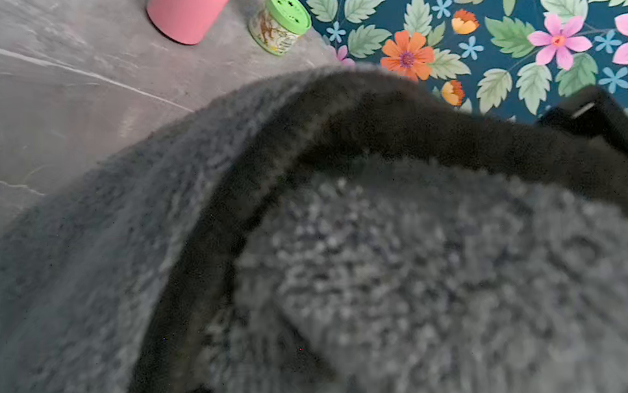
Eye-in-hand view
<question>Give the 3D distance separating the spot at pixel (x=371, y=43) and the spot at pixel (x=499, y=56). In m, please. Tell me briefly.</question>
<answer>Roughly 0.204 m.</answer>
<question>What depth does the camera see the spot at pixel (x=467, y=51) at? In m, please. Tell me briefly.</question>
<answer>Somewhere near 0.648 m.</answer>
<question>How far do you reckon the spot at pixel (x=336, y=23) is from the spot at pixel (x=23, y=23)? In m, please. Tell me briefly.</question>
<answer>About 0.504 m, straight-line.</answer>
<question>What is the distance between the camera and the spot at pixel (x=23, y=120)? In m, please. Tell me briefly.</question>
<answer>Estimated at 0.296 m.</answer>
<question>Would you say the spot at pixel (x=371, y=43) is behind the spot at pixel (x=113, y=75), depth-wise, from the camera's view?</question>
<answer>Yep</answer>
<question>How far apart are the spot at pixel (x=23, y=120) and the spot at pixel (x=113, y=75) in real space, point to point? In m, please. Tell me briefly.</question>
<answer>Close to 0.088 m.</answer>
